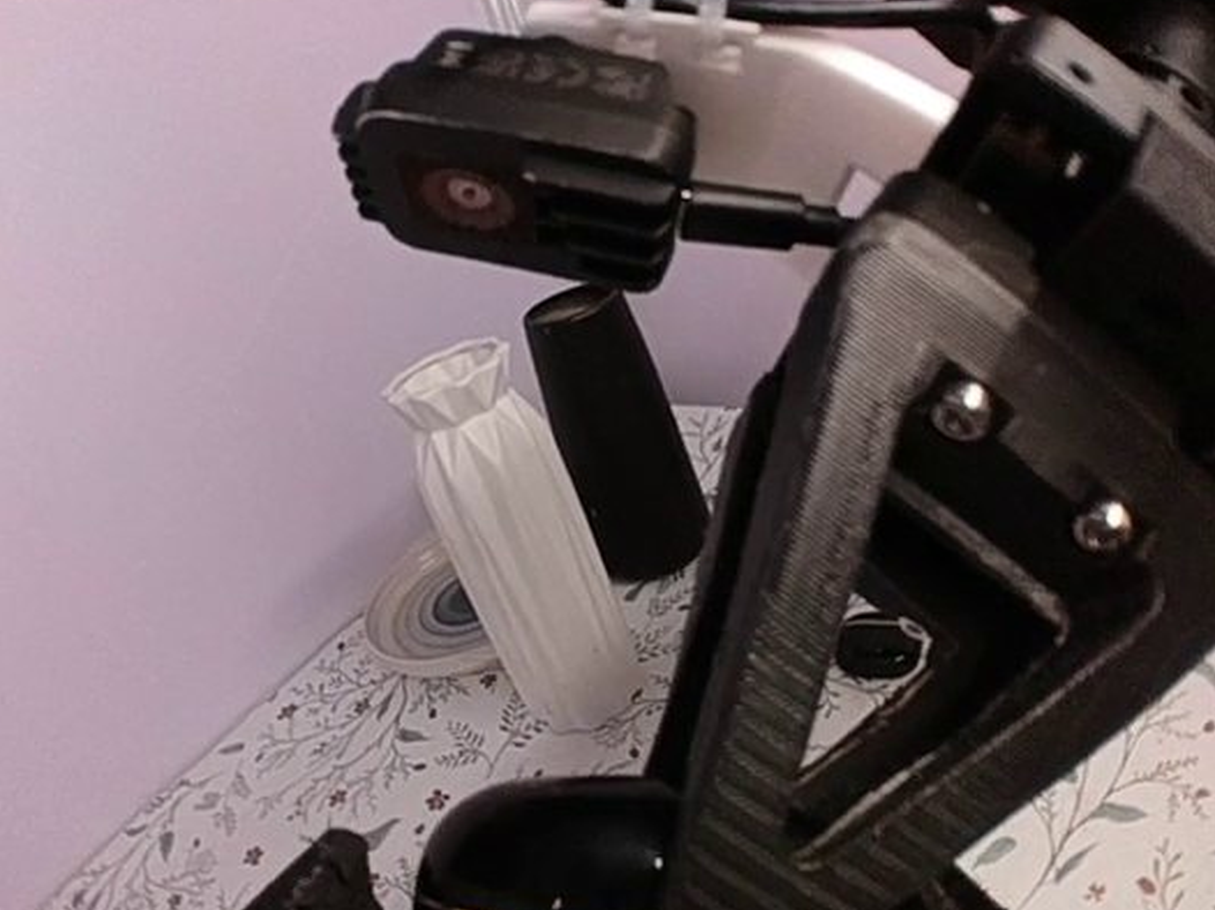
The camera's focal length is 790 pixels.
Does the width of the white vase fall short of 0.04 m?
a: No
b: Yes
a

For the white vase located at (511, 541) to reach the location of the dark tapered cup located at (615, 426), what distances along the camera's left/right, up/down and forward/back are needed?
a: 0.054 m left, then 0.068 m down, then 0.124 m forward
b: 0.054 m right, then 0.068 m up, then 0.124 m forward
c: 0.054 m right, then 0.068 m down, then 0.124 m forward
d: 0.054 m left, then 0.068 m up, then 0.124 m forward
b

